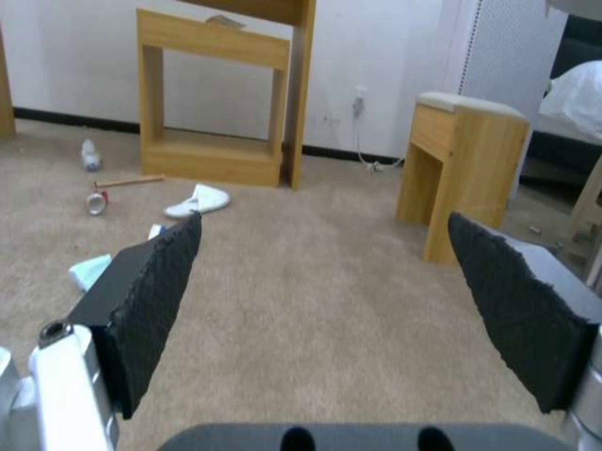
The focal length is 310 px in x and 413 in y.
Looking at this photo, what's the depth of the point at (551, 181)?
approx. 2.32 meters
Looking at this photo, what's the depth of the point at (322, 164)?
approx. 1.85 meters
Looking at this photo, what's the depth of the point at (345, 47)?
approx. 1.88 meters
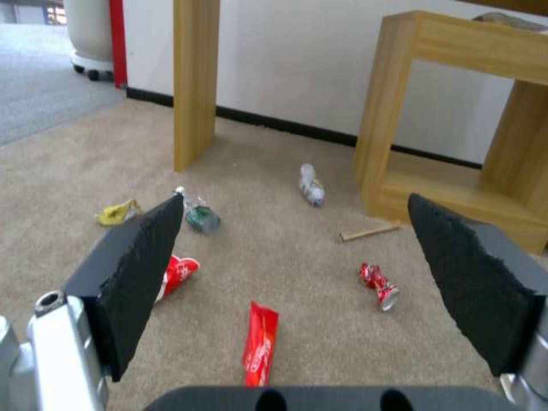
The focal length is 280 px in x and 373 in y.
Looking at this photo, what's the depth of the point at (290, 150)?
approx. 1.28 meters
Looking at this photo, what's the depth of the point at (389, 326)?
approx. 0.57 meters
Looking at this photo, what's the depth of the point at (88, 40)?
approx. 1.61 meters
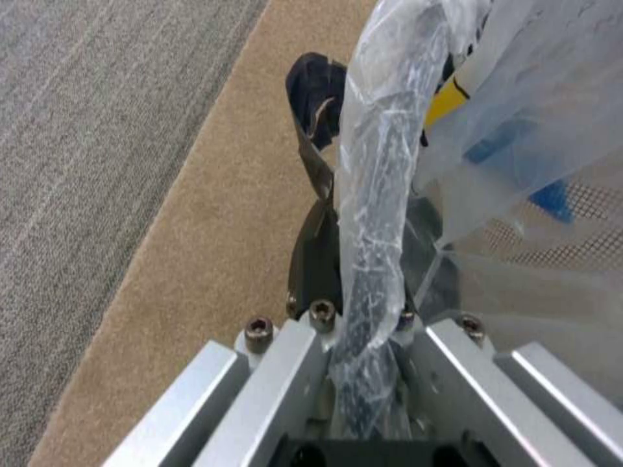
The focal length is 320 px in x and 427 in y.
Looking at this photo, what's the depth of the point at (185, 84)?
approx. 0.50 meters
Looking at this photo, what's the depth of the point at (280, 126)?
approx. 0.47 meters
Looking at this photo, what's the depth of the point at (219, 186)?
approx. 0.44 meters
